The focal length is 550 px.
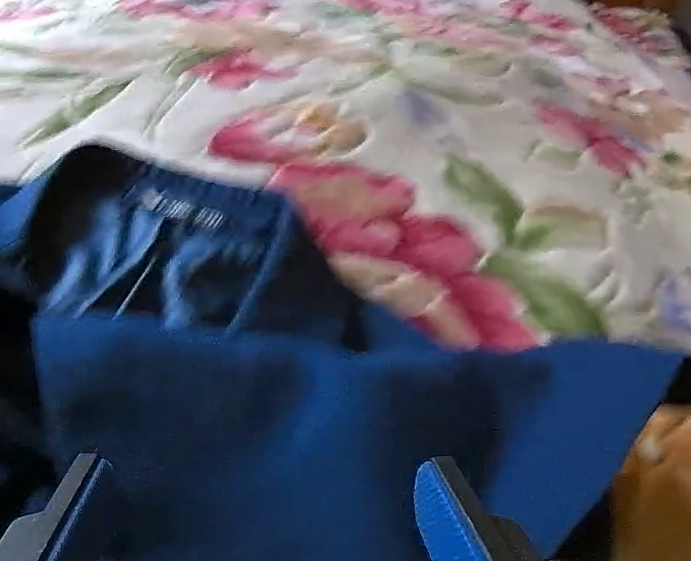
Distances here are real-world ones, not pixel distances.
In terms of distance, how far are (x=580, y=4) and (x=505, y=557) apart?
1.479 m

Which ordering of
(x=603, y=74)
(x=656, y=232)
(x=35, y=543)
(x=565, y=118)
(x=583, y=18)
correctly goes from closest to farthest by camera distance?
1. (x=35, y=543)
2. (x=656, y=232)
3. (x=565, y=118)
4. (x=603, y=74)
5. (x=583, y=18)

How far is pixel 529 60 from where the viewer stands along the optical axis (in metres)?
0.816

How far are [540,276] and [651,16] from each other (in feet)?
4.565

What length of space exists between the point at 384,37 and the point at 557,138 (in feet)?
1.079

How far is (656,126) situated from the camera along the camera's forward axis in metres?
0.706

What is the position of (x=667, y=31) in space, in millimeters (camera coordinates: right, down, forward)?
(915, -694, 1236)

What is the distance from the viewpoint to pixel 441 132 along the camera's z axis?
0.546m

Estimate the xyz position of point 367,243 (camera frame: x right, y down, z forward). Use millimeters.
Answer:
(16, -26, 394)

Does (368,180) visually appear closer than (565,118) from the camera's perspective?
Yes

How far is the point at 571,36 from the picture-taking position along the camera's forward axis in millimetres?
1003

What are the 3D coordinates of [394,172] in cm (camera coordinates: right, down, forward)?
(4.4, -9.3, 47.3)

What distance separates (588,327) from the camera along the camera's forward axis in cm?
37.3

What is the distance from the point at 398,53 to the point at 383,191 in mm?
378

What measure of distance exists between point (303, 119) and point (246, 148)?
0.085 meters

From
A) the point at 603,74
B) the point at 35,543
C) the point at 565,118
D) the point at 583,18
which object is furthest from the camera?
the point at 583,18

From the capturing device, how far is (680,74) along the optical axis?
102.0 cm

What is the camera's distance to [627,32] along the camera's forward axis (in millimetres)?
1197

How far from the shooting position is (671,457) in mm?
293

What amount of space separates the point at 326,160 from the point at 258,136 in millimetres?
69

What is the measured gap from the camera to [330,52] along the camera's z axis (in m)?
0.688

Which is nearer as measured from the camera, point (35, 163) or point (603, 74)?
point (35, 163)

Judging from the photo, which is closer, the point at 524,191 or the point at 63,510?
the point at 63,510
